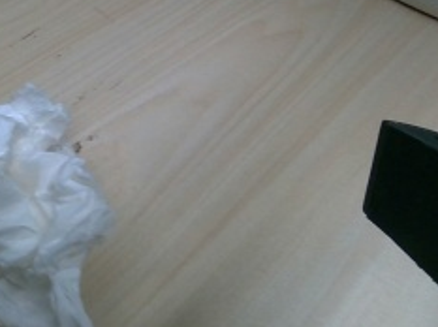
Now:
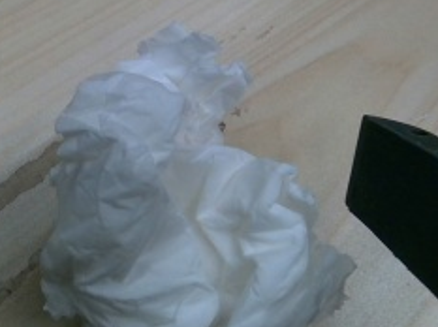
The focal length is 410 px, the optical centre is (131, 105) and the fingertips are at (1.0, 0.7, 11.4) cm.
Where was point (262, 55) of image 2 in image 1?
[112, 99]
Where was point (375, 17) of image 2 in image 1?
[191, 70]
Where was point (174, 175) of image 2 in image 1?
[19, 168]
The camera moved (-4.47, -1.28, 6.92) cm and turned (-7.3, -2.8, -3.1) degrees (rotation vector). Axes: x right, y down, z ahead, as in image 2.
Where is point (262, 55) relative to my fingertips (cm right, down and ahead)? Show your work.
Same point in image 1: (112, 99)
Lens distortion: small
Without the rotation = (112, 99) rotated by (7.3, 2.8, 3.1) degrees = (134, 46)
Shift in x = 134 − 262 = -128 px
Pixels from centre = 134 − 131 = 3 px
Depth = (focal length × move right − pixels from centre × move ahead) ÷ shift = (410 × (-4.47) − 3 × 6.92) ÷ (-128) = (-1832.7 − 20.76) ÷ (-128) = -1853.46 ÷ (-128) = 14.5 cm
Right of the camera = (x − centre x) × depth ÷ focal length = (262 − 131) × 14.5 ÷ 410 = 4.6 cm
Down from the camera = (y − centre y) × depth ÷ focal length = (55 − 105) × 14.5 ÷ 410 = -1.8 cm
Offset = (right, down, depth) − fingertips = (4.6, -1.8, 14.5) − (1.0, 0.7, 11.4) = (3.6, -2.5, 3.1) cm
Is that point where the fingertips would close? no
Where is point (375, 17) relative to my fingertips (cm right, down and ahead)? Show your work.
Same point in image 1: (191, 70)
Lens distortion: small
Without the rotation = (191, 70) rotated by (7.3, 2.8, 3.1) degrees = (216, 20)
Shift in x = 216 − 375 = -159 px
Pixels from centre = 216 − 131 = 85 px
Depth = (focal length × move right − pixels from centre × move ahead) ÷ shift = (410 × (-4.47) − 85 × 6.92) ÷ (-159) = (-1832.7 − 588.2) ÷ (-159) = -2420.9 ÷ (-159) = 15.2 cm
Right of the camera = (x − centre x) × depth ÷ focal length = (375 − 131) × 15.2 ÷ 410 = 9.0 cm
Down from the camera = (y − centre y) × depth ÷ focal length = (17 − 105) × 15.2 ÷ 410 = -3.3 cm
Offset = (right, down, depth) − fingertips = (9.0, -3.3, 15.2) − (1.0, 0.7, 11.4) = (8.0, -4.0, 3.8) cm
Is that point where the fingertips would close? no
